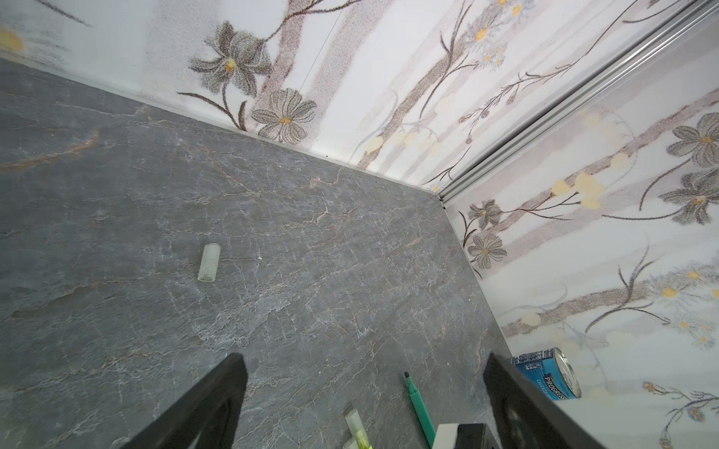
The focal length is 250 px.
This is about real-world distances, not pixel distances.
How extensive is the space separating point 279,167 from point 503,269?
0.67 meters

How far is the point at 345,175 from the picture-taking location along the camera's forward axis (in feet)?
1.70

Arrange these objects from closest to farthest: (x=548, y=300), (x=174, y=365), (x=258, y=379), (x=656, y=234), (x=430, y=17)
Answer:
(x=174, y=365), (x=258, y=379), (x=430, y=17), (x=656, y=234), (x=548, y=300)

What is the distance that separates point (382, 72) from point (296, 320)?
15.50 inches

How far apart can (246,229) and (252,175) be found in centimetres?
8.6

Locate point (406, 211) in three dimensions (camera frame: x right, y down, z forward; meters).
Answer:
(0.095, -0.024, 0.617)

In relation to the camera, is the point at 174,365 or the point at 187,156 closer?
the point at 174,365

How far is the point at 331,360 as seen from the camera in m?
0.31

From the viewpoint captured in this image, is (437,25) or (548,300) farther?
(548,300)

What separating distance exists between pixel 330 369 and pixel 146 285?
20.7 cm

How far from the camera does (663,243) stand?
1.720ft

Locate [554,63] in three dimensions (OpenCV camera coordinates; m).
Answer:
(0.408, -0.325, 0.550)

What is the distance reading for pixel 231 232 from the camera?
0.30 metres

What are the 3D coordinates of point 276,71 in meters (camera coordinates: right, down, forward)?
(-0.135, -0.207, 0.370)

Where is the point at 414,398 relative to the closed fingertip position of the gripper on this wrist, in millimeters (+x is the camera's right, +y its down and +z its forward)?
(66, 181, 258)

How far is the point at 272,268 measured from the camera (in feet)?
1.04

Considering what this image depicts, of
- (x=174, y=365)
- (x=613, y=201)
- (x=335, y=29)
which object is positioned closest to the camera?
(x=174, y=365)

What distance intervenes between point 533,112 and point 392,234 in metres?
0.52

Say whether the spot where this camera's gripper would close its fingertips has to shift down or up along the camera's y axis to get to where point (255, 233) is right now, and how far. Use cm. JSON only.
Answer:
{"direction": "up", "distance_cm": 3.7}

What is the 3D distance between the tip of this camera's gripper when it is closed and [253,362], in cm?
21.3

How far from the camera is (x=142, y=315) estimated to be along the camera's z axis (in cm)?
21.6

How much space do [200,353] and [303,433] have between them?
12.6 cm

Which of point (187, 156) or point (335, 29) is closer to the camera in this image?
point (187, 156)

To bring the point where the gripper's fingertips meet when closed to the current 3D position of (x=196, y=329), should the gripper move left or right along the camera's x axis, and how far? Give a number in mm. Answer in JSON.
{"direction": "left", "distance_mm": 161}

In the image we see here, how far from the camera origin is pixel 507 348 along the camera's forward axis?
620 mm

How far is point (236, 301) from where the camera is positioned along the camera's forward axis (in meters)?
0.27

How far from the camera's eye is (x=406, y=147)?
0.62m
